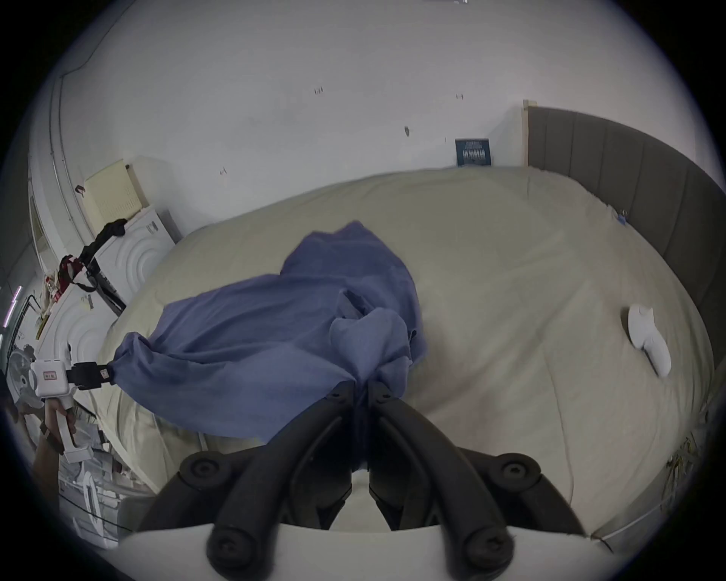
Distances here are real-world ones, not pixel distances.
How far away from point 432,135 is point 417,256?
793mm

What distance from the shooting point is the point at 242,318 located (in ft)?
1.02

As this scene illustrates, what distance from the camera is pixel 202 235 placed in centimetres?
92.9

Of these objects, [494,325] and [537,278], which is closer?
[494,325]

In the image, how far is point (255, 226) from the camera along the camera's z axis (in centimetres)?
72.4

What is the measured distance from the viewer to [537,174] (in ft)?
1.85

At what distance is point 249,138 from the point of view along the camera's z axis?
793mm

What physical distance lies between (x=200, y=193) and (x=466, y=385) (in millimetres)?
1525

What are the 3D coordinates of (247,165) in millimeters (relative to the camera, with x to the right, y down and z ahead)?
(-605, -655, 889)

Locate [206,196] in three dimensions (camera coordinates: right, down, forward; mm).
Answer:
(-953, -574, 998)

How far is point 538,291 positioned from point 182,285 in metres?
0.89

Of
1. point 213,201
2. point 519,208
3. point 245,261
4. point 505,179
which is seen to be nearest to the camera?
point 519,208

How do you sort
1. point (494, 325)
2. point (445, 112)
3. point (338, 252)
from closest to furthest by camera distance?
1. point (494, 325)
2. point (338, 252)
3. point (445, 112)

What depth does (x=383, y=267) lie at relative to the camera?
322 millimetres

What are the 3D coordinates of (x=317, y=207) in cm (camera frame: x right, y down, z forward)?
(-15.6, -28.0, 68.0)

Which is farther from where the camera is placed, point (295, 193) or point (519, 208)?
point (295, 193)

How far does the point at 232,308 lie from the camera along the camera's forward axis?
0.34 m

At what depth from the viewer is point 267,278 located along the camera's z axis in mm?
365

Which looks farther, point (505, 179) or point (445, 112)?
point (445, 112)

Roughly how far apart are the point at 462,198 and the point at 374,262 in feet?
1.19

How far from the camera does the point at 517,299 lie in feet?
0.83

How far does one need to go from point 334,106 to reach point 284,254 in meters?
0.76

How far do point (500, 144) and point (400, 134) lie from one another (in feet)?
1.64
